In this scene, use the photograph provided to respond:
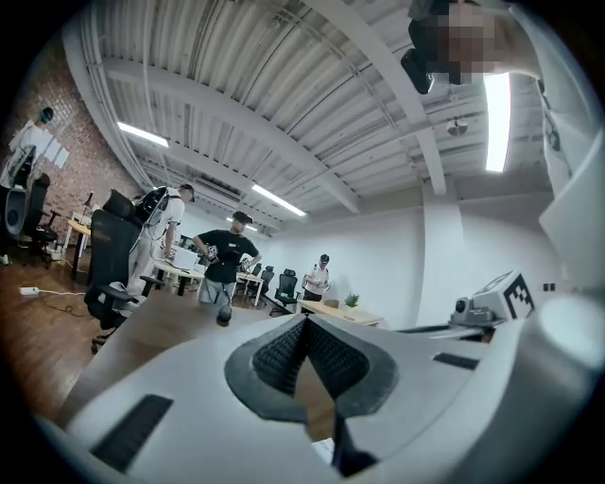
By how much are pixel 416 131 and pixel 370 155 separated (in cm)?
93.2

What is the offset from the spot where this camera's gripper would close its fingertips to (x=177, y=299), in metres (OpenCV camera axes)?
(-0.784, 0.294, 0.549)

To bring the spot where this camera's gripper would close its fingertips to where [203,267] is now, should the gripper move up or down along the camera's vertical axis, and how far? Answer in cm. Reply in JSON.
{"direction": "down", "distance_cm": 34.8}

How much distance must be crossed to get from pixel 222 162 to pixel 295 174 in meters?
1.684

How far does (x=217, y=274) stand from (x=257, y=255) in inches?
19.38

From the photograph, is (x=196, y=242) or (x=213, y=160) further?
(x=213, y=160)

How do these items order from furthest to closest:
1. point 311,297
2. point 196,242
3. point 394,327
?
point 311,297
point 394,327
point 196,242

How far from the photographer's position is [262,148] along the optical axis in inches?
86.97

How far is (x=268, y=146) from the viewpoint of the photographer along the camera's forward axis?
5.824 ft

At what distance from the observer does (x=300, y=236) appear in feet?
13.739

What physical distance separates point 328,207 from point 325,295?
7.137ft

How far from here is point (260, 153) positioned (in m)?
2.321

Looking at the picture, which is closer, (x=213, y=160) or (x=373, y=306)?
(x=373, y=306)

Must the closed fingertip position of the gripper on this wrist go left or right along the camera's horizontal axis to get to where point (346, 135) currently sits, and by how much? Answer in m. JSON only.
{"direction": "right", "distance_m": 0.557}

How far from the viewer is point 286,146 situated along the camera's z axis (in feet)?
5.938

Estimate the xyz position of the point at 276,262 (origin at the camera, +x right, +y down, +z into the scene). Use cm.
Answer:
(-97.3, 68.6, 473.2)

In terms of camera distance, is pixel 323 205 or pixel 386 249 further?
pixel 323 205

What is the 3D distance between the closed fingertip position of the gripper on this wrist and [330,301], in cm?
233.9

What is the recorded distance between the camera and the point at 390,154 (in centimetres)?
172.7

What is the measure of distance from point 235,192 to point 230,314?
404.8 cm

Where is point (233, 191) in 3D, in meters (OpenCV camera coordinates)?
(-2.137, -1.501, 3.828)

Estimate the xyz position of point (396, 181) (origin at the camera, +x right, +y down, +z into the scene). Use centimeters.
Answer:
(162.4, -107.4, 218.4)

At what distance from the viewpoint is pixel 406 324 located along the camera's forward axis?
1.633 metres

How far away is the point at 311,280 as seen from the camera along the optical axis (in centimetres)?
243.6

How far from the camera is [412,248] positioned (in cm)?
192.9

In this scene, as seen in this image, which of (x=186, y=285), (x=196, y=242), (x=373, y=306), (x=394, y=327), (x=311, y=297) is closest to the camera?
(x=196, y=242)

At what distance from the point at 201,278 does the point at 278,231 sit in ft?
12.530
